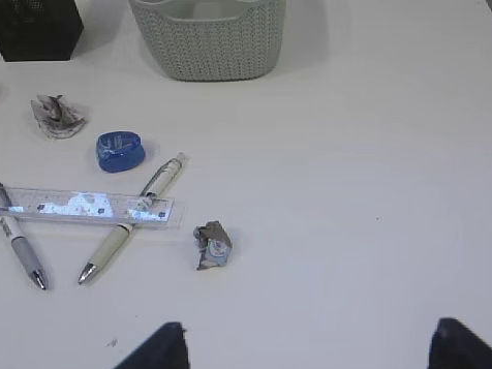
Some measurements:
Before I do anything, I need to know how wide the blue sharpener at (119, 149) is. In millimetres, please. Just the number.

38

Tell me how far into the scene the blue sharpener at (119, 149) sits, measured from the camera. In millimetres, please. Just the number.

452

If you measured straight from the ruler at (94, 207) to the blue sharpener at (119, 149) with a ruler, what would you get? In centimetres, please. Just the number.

6.4

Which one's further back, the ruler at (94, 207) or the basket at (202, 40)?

basket

